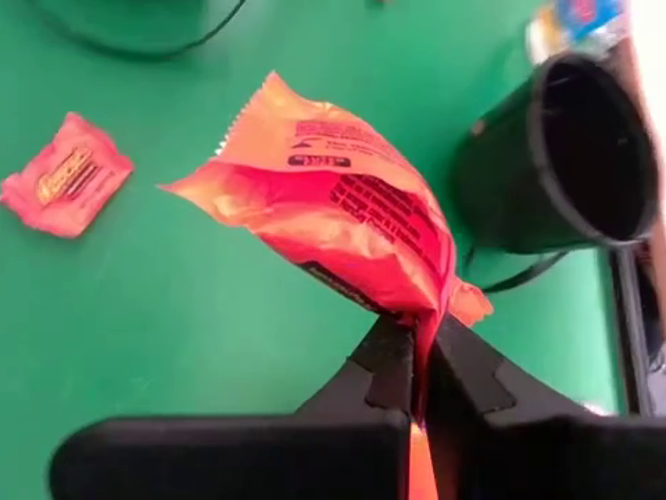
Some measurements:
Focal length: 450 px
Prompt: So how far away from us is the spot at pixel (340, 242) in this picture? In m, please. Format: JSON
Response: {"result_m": 0.087}

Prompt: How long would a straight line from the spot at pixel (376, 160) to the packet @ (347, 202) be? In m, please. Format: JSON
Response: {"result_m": 0.013}

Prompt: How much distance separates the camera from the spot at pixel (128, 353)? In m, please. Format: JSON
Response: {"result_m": 0.320}

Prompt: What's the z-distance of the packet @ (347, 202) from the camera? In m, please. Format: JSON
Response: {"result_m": 0.091}

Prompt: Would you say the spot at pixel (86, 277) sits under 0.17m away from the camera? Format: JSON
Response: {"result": false}

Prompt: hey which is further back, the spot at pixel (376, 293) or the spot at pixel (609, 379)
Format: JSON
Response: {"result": "spot at pixel (609, 379)"}

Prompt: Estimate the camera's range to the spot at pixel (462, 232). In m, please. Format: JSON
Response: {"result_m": 0.456}

